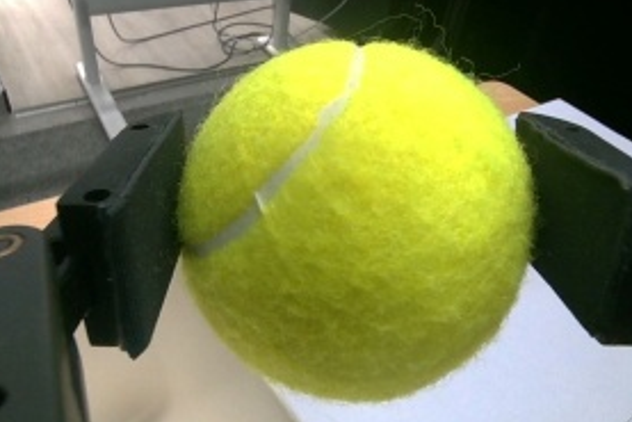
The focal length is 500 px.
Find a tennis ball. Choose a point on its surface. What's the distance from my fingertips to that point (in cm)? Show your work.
Where the fingertips would meet: pixel (338, 167), depth ≈ 10.8 cm
Tennis ball: pixel (354, 192), depth ≈ 7.9 cm
Forward = object depth - fingertip depth = 7.9 - 10.8 = -2.9 cm
Right of the fingertips ≈ 0.1 cm
Down from the fingertips ≈ 0.5 cm
Distance = sqrt(forward^2 + right^2 + down^2) = sqrt((-2.9)^2 + 0.1^2 + 0.5^2) = 2.9 cm
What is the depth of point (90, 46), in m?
1.651
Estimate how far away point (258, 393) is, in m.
0.177
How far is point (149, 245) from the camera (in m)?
0.087
